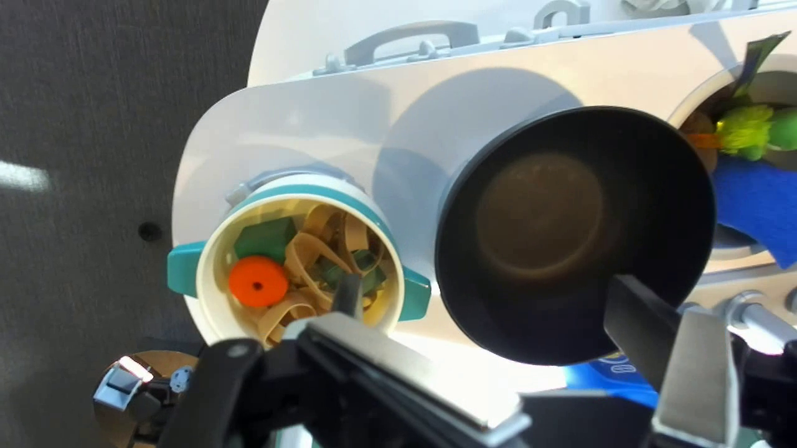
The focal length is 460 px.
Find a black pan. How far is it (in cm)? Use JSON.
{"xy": [576, 233], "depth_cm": 33.2}
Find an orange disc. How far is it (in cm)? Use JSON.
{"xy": [258, 274], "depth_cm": 28.7}
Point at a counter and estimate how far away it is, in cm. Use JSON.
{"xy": [286, 125], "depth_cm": 31.9}
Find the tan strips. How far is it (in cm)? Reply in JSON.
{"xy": [356, 234], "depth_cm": 27.3}
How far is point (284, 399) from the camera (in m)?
0.11
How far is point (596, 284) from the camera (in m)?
0.32
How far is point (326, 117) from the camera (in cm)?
31.9
